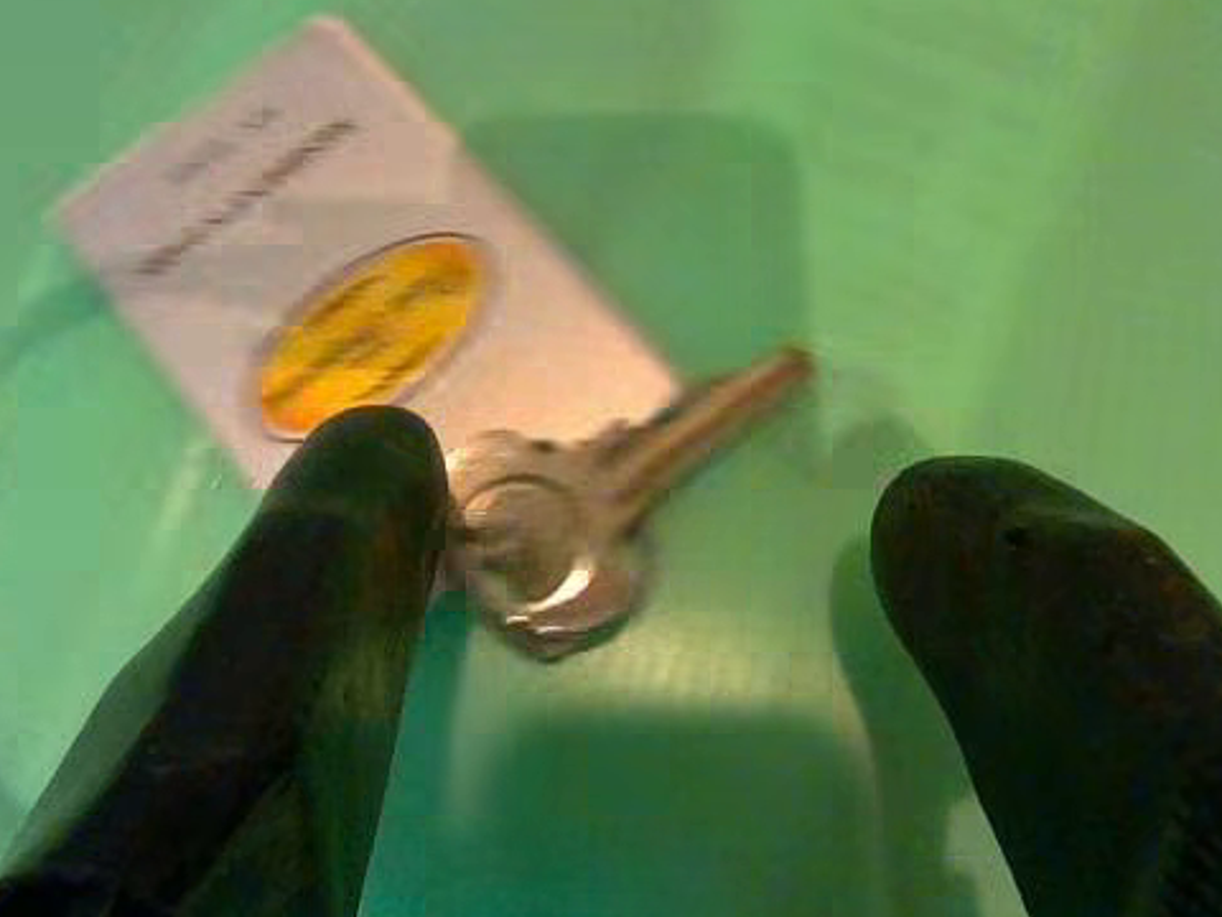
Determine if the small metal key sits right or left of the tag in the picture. right
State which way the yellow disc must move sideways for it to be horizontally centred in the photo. right
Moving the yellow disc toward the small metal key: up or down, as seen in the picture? down
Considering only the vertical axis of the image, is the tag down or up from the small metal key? up
